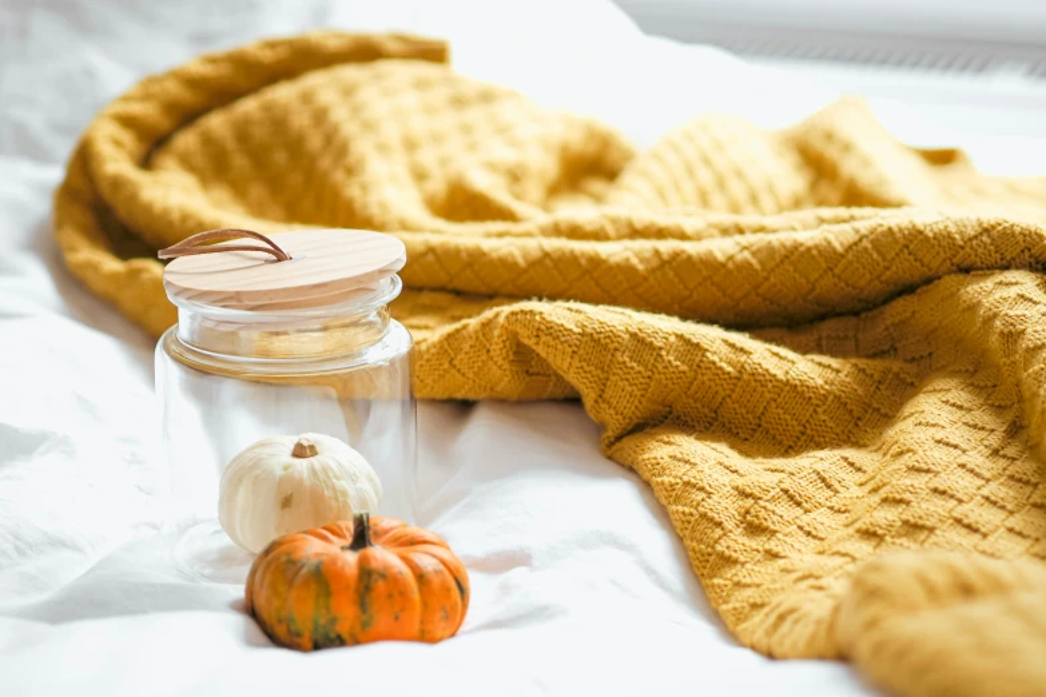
Query: The glass jar vs the orange pumpkin @ <358, 585>: is the first one farther from the camera? (yes/no)
Result: Yes
Query: How much distance lies between the glass jar @ <279, 383> and the jar lid @ <289, 278>, point to point?
Result: 2.9 in
Query: What depth would a depth sensor at the camera report for the jar lid @ <289, 278>?
Result: 26.7 in
